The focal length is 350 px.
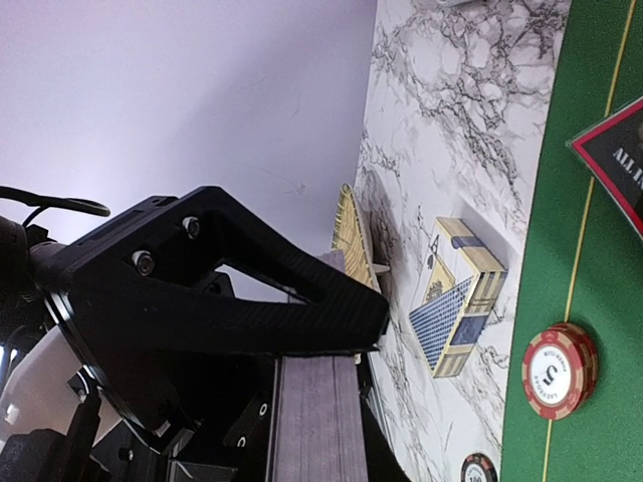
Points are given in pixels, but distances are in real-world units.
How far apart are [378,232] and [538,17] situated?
315 mm

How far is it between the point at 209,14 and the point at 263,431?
53.4 centimetres

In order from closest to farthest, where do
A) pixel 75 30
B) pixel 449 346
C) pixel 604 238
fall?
pixel 604 238
pixel 449 346
pixel 75 30

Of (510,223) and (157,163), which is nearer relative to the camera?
(510,223)

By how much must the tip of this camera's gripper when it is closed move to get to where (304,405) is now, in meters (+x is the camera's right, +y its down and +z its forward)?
(-0.003, -0.014, -0.022)

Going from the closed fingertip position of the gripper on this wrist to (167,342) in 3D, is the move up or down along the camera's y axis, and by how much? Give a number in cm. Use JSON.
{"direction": "up", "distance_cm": 2.7}

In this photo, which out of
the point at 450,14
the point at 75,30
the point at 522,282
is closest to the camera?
the point at 522,282

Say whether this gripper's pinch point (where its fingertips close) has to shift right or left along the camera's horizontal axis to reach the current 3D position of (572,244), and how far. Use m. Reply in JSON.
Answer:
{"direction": "right", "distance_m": 0.111}

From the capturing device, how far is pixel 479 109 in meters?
0.197

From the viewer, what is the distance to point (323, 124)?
53.7 cm

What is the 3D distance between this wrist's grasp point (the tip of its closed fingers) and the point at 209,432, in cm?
5.7

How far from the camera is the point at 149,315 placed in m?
0.072

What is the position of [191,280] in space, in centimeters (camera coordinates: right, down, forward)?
(-3.8, 1.3, 10.4)

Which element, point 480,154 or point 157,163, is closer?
point 480,154

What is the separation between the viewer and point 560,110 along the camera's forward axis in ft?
0.408

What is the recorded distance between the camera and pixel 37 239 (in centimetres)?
16.8

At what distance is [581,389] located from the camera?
97mm

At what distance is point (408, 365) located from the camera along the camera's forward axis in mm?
304

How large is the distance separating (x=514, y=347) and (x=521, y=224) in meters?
0.066

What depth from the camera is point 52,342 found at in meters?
0.111

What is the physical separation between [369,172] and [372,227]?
0.262 feet

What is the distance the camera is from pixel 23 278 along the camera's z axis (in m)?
0.123

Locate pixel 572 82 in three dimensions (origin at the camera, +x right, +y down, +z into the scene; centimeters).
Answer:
(11.6, -7.0, 11.4)

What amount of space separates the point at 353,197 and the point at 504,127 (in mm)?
249

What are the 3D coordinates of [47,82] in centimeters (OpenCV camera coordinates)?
(-45.7, -26.7, 43.1)

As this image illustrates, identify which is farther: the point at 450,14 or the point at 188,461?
the point at 450,14

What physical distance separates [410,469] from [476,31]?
36.6 cm
